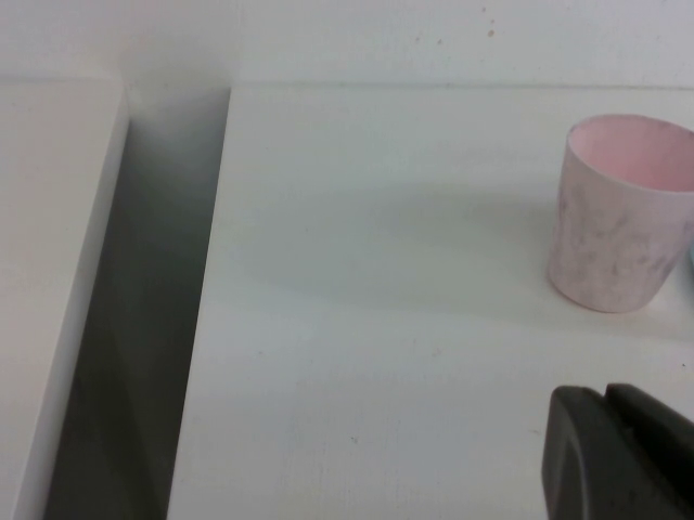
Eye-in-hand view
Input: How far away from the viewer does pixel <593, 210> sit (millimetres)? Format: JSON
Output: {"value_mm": 324}
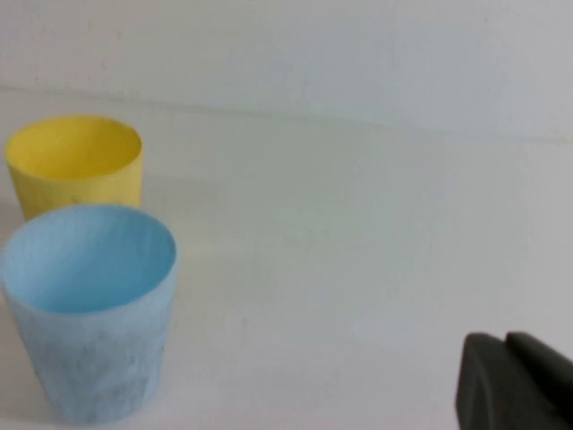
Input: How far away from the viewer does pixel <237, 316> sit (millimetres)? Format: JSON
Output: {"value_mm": 344}
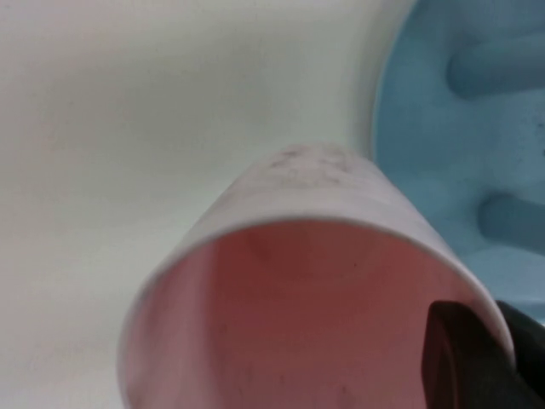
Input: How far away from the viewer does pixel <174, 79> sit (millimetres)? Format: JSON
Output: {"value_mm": 246}
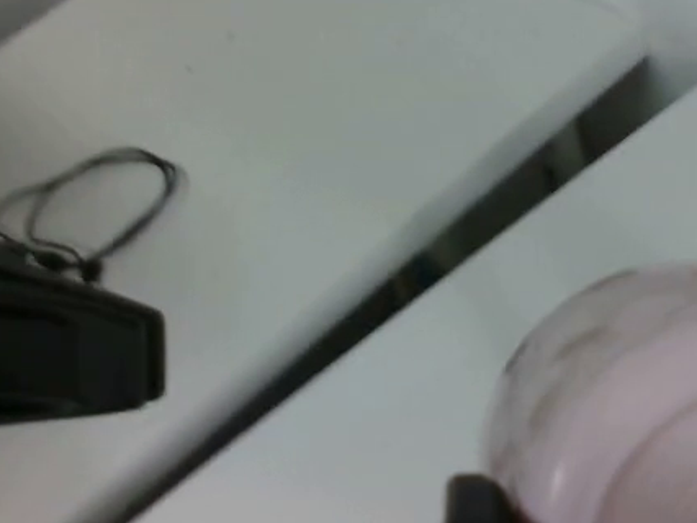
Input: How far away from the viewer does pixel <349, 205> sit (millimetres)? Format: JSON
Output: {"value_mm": 740}
